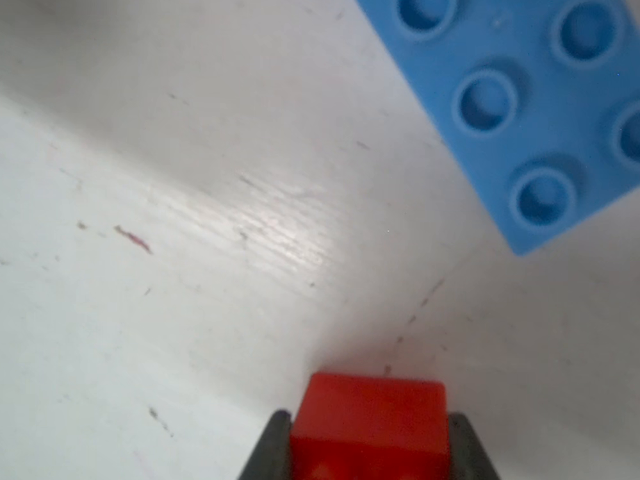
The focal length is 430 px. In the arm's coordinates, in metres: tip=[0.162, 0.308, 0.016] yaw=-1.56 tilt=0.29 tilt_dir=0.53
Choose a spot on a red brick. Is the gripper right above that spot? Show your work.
Red brick: pixel (371, 475)
Going straight down, the gripper lands at: (365, 438)
Offset right in the image ≈ 0.003 m
Offset up in the image ≈ 0.003 m
Image right, in the arm's axes = (cos(yaw), sin(yaw)) = (cos(-1.56), sin(-1.56)) = (0.011, -1.000)
Image up, in the arm's axes = (-sin(yaw), cos(yaw)) = (1.000, 0.011)
Move = offset right × image right + offset up × image up = 0.003 × (0.011, -1.000) + 0.003 × (1.000, 0.011) = (0.003, -0.003) m
Goal = tip + move = (0.162, 0.308) + (0.003, -0.003) = (0.165, 0.305) m
Length of the move = √(0.003² + (-0.003)²) = 0.004 m
Lined up (within 0.02 m)? 0.004 < 0.02, so yes
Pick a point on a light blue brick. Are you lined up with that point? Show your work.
Light blue brick: pixel (500, 24)
Going straight down, the gripper lands at: (365, 438)
Offset right in the image ≈ 0.022 m
Offset up in the image ≈ 0.080 m
Image right, in the arm's axes = (cos(yaw), sin(yaw)) = (cos(-1.56), sin(-1.56)) = (0.011, -1.000)
Image up, in the arm's axes = (-sin(yaw), cos(yaw)) = (1.000, 0.011)
Move = offset right × image right + offset up × image up = 0.022 × (0.011, -1.000) + 0.080 × (1.000, 0.011) = (0.080, -0.021) m
Goal = tip + move = (0.162, 0.308) + (0.080, -0.021) = (0.242, 0.287) m
Length of the move = √(0.080² + (-0.021)²) = 0.083 m
Lined up (within 0.02 m)? 0.083 ≥ 0.02, so no
